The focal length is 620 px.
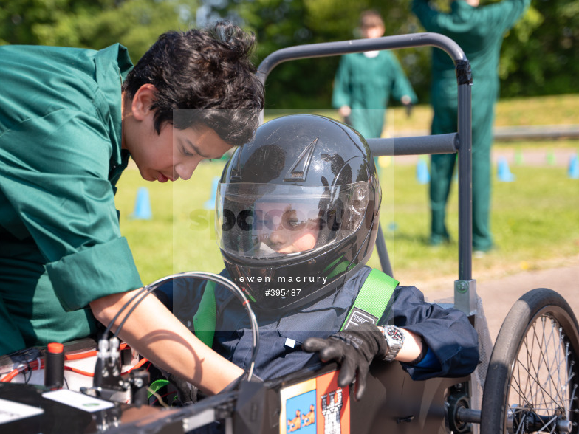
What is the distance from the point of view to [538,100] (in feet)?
80.3

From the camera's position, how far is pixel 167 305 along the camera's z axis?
2.02 meters

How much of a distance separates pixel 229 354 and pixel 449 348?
641 millimetres

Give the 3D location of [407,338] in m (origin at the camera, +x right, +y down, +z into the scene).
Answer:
(0.31, 0.32, 1.64)

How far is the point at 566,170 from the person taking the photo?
12.2 metres

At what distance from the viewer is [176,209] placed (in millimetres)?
2430

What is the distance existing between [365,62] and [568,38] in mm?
28039

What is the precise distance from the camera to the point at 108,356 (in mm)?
1233

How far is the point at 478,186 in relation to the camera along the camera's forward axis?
17.6 ft

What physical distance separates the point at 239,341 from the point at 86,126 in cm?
76

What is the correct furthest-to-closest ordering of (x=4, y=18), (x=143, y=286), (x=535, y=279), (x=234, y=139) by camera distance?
(x=4, y=18)
(x=535, y=279)
(x=234, y=139)
(x=143, y=286)

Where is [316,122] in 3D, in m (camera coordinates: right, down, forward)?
(0.09, -0.32, 2.08)

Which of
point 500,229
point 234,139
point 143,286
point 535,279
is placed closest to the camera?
point 143,286

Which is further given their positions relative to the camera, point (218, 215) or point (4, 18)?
point (4, 18)

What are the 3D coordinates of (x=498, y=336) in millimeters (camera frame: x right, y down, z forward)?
(602, 343, 1784)

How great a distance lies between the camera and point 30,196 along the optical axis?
1.37 meters

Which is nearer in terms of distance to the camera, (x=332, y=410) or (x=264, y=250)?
(x=332, y=410)

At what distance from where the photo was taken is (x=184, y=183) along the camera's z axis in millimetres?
2241

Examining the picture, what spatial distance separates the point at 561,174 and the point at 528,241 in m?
6.21

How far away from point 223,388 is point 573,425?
1435 mm

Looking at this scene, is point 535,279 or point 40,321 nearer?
point 40,321

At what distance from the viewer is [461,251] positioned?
2064 mm

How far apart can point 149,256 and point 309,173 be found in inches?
152
